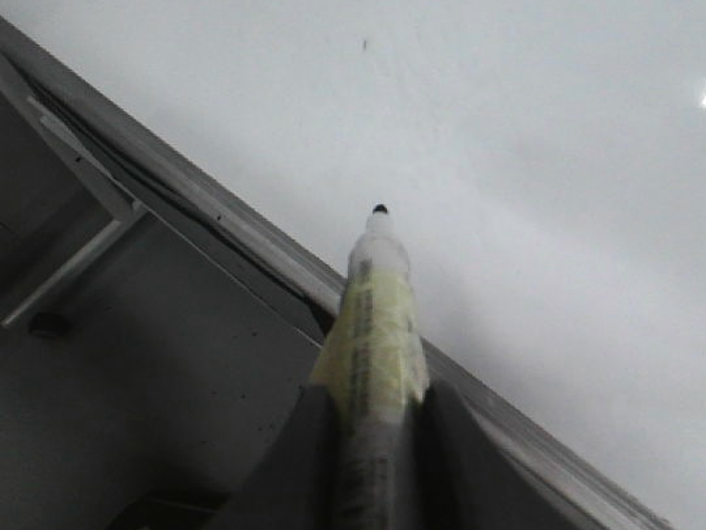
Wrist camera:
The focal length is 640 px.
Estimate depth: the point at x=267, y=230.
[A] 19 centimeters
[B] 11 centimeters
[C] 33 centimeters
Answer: C
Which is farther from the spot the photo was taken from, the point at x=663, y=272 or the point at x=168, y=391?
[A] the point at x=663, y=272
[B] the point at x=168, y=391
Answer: B
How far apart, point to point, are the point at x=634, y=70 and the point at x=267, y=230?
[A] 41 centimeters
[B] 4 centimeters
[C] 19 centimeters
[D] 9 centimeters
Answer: C
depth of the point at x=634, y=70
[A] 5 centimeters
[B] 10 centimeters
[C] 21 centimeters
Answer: C
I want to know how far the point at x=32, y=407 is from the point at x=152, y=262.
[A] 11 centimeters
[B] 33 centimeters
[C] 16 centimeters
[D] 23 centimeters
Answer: B
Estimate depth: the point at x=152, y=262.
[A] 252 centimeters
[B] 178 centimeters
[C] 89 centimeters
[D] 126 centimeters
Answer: D
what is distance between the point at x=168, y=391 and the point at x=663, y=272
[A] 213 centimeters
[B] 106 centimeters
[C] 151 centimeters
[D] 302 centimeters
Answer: B
